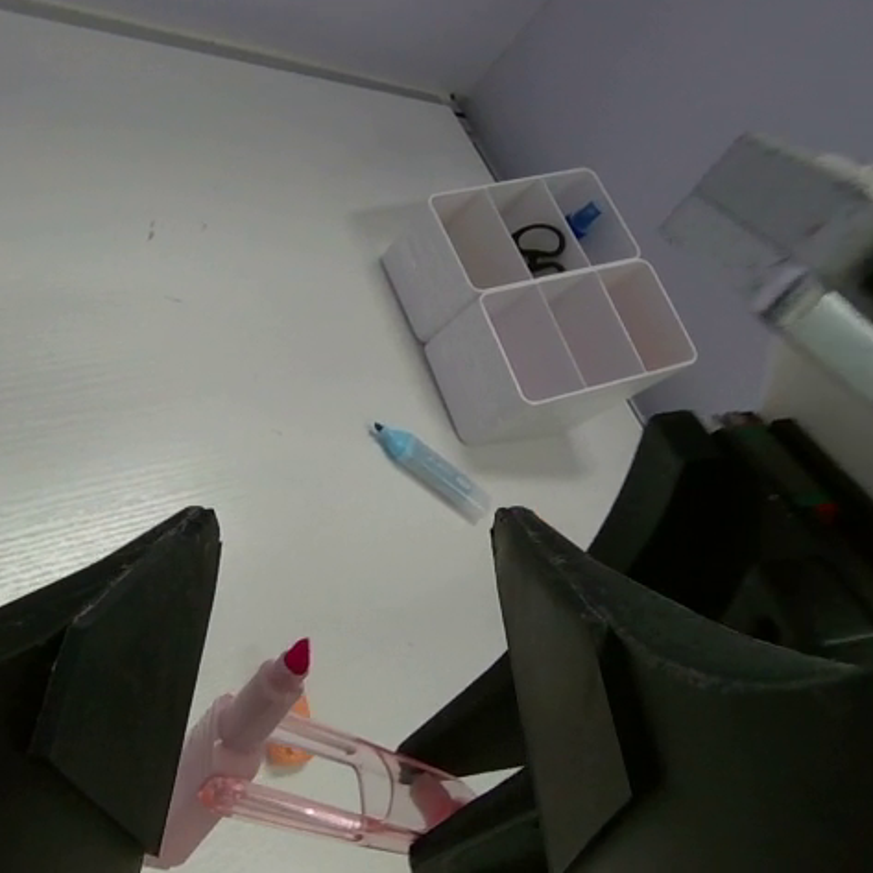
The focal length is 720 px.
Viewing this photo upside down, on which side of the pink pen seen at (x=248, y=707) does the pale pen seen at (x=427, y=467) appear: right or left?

left

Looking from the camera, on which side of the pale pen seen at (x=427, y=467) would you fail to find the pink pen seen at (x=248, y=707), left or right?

right

